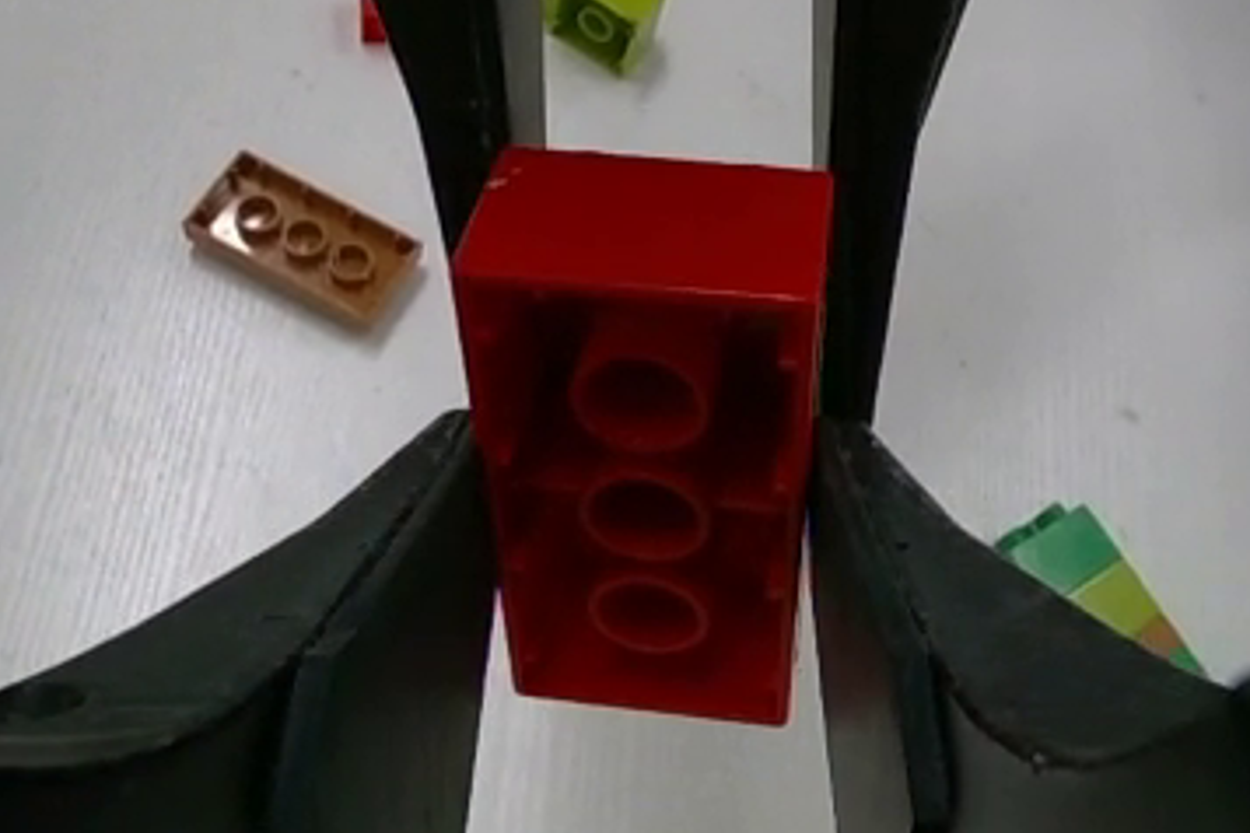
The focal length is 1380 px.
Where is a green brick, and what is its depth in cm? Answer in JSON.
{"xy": [603, 5], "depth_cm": 45.9}
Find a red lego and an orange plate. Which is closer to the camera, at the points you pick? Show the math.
Red lego: pixel (642, 295), depth ≈ 11.9 cm
Orange plate: pixel (309, 243), depth ≈ 41.9 cm
Compare the depths: 11.9 < 41.9
Closer: red lego
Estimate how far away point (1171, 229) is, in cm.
50.4
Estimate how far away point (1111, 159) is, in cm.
51.4
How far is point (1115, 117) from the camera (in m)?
0.524
